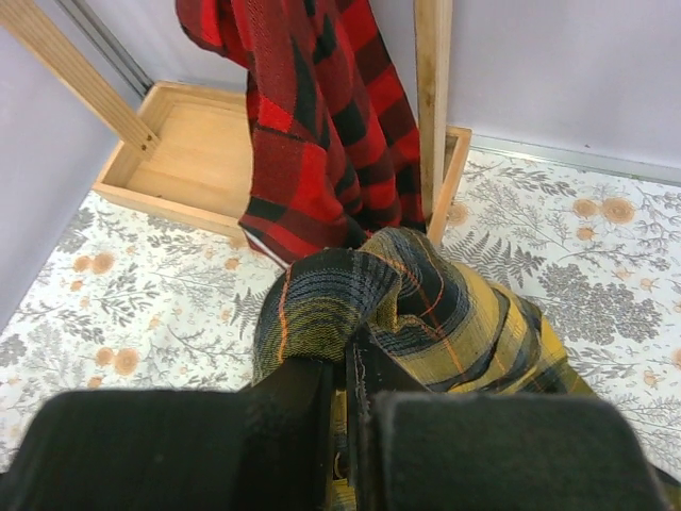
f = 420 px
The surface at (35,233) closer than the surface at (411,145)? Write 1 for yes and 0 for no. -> 0
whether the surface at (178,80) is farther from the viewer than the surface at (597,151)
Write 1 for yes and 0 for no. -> 1
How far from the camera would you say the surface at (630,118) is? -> Somewhere near 52.7 centimeters.
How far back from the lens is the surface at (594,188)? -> Roughly 57.6 centimeters from the viewpoint.
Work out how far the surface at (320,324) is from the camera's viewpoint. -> Roughly 10.9 centimeters.
